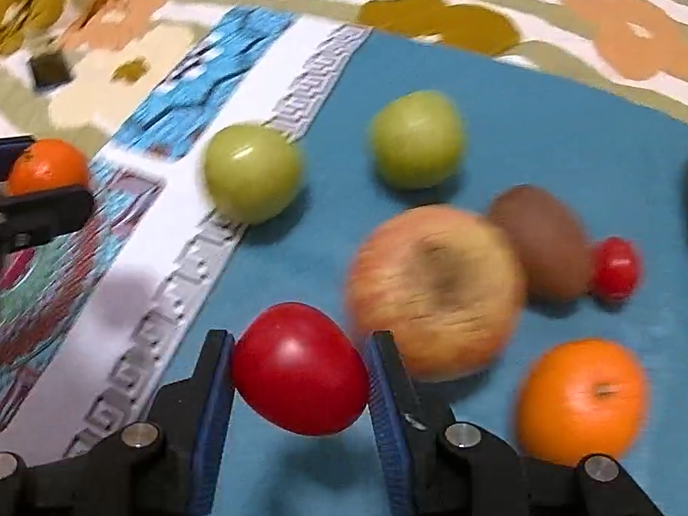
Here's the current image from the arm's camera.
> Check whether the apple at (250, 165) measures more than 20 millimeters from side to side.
yes
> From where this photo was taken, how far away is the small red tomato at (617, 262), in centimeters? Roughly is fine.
19
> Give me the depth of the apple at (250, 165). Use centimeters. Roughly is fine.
22
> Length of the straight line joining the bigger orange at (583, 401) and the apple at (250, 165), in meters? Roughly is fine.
0.18
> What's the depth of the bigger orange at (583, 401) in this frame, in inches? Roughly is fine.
6
